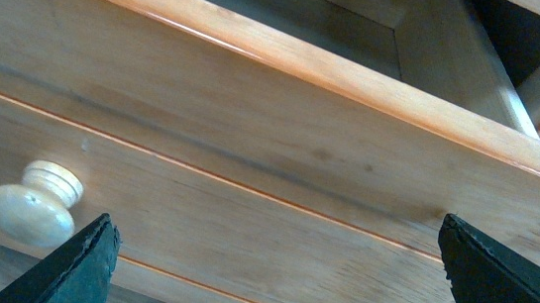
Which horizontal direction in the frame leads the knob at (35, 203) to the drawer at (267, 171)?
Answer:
Right
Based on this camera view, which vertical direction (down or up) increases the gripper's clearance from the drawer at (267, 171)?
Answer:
Down
